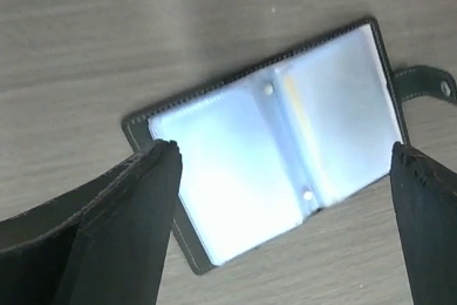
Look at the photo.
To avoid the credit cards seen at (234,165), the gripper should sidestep right.
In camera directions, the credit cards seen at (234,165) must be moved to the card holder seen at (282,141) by 2.7 cm to the right, 1.3 cm up and 0.7 cm forward.
